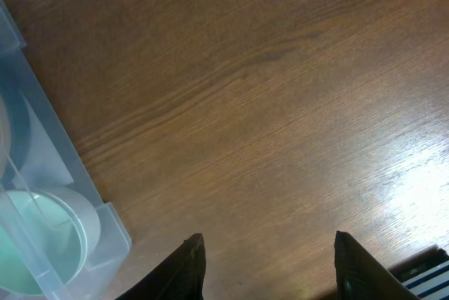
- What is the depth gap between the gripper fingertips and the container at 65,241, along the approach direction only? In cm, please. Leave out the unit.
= 18.1
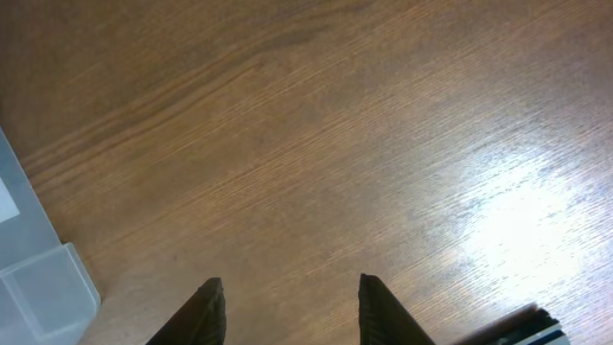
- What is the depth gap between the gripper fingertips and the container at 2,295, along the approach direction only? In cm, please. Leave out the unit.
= 19.3
